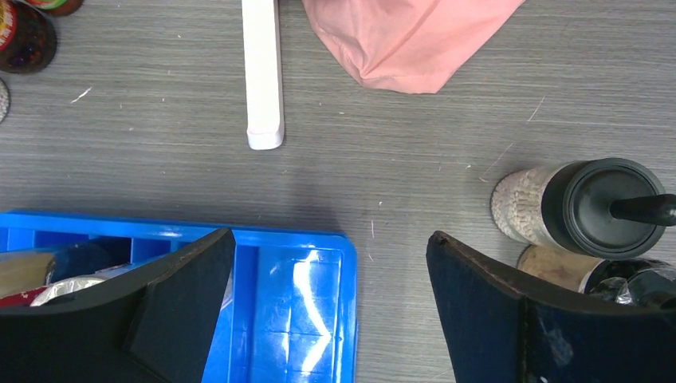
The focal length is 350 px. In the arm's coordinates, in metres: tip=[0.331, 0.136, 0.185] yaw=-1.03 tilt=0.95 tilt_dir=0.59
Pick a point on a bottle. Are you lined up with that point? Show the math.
Bottle: at (26, 29)
Spot straight below the gripper: (337, 230)
Offset right in the image ~ -0.280 m
Offset up in the image ~ 0.177 m
Image right, in the arm's axes = (cos(yaw), sin(yaw)) = (cos(-1.03), sin(-1.03)) = (0.515, -0.857)
Image up, in the arm's axes = (-sin(yaw), cos(yaw)) = (0.857, 0.515)
Move = offset right * image right + offset up * image up = -0.280 * (0.515, -0.857) + 0.177 * (0.857, 0.515) = (0.007, 0.331) m
Goal = tip + move = (0.331, 0.136) + (0.007, 0.331) = (0.338, 0.467) m
Length of the move = sqrt(0.007**2 + 0.331**2) = 0.331 m
Lined up (within 0.02 m)? 0.331 >= 0.02, so no
